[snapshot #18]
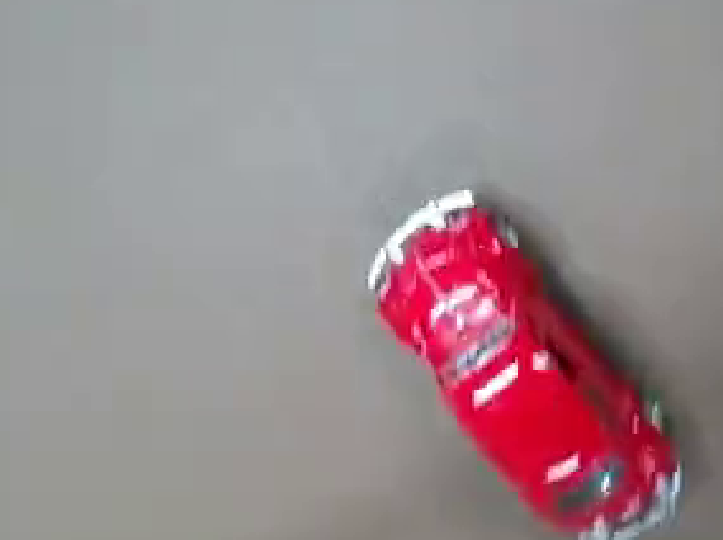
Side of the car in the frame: right.
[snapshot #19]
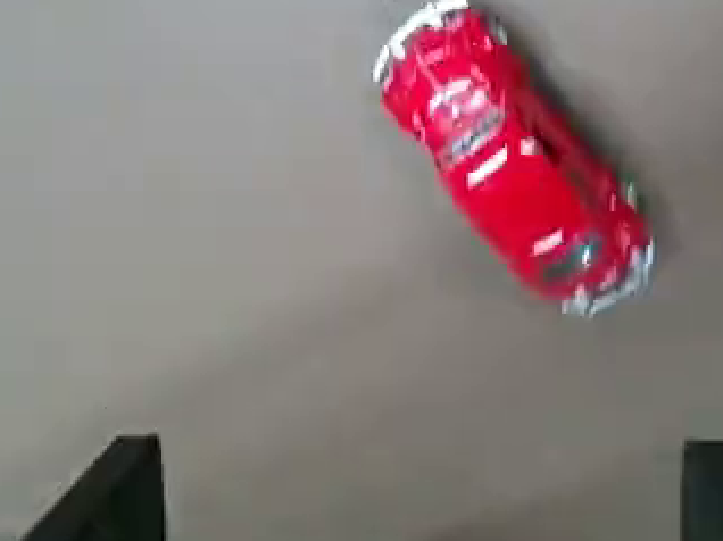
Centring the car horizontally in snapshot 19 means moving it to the left.
